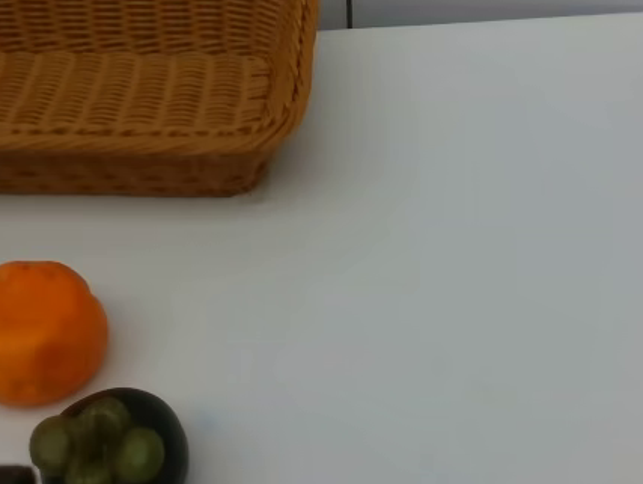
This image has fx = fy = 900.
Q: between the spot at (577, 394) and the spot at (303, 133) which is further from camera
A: Of the spot at (577, 394) and the spot at (303, 133), the more remote from the camera is the spot at (303, 133).
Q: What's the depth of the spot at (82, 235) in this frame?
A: From the lens, the spot at (82, 235) is about 21.2 in away.
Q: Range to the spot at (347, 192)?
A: The picture puts the spot at (347, 192) at a depth of 21.8 in.
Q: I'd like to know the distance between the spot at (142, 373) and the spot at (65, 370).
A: The distance of the spot at (142, 373) from the spot at (65, 370) is about 1.7 in.
